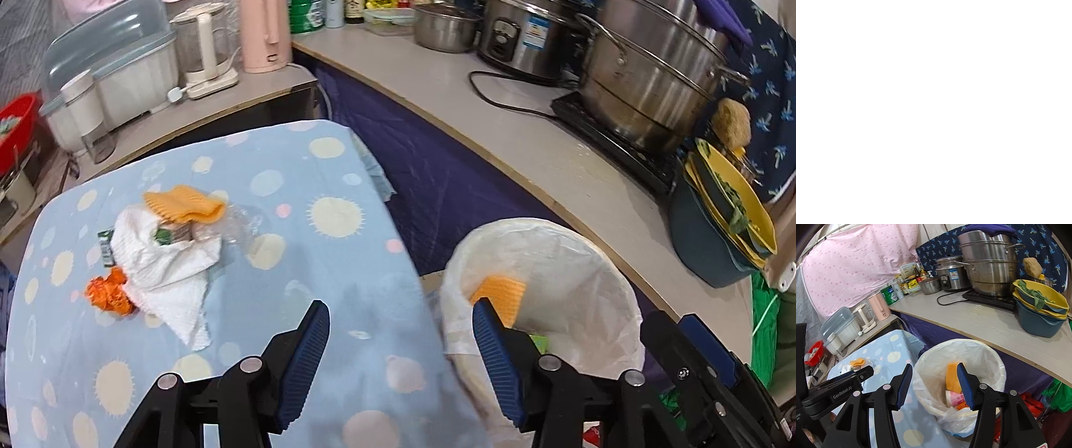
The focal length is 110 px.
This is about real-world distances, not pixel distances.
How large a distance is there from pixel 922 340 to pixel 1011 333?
76.9cm

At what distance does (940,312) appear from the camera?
0.51 meters

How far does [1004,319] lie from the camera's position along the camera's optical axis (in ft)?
1.13

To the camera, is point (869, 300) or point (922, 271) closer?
point (869, 300)

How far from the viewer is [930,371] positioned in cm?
35.7

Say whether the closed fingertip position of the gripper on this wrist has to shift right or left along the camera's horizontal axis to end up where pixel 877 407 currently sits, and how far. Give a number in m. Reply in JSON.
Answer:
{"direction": "left", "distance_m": 0.038}

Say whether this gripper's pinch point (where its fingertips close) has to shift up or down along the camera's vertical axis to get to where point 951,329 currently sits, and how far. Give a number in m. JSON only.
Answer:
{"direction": "up", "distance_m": 0.075}

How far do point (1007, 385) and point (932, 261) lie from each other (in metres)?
1.28

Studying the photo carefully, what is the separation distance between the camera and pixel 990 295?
41.0cm

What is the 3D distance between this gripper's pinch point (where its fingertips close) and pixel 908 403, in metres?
0.21

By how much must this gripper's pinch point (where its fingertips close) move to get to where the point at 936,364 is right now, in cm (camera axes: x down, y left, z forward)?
(5.4, -0.4, 25.2)

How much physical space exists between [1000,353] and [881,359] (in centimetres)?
45.4

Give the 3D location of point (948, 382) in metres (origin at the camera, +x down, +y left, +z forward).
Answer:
(0.162, -0.051, 0.379)

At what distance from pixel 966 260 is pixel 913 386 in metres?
0.52

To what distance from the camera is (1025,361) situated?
0.690 feet

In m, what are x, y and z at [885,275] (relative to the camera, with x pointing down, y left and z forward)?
(-0.681, 0.527, 0.891)

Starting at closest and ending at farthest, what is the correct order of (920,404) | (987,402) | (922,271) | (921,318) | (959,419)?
1. (987,402)
2. (959,419)
3. (920,404)
4. (921,318)
5. (922,271)

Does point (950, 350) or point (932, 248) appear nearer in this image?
point (950, 350)

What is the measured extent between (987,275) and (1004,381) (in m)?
0.39

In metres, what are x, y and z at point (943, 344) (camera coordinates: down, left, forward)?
(0.017, -0.027, 0.359)

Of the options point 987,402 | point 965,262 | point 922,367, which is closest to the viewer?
point 987,402

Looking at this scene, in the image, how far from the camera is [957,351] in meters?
0.38

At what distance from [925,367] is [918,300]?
600mm

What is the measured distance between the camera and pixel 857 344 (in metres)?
0.69

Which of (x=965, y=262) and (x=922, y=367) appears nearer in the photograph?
(x=922, y=367)

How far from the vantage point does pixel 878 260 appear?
29.41 inches

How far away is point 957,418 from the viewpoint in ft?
0.57
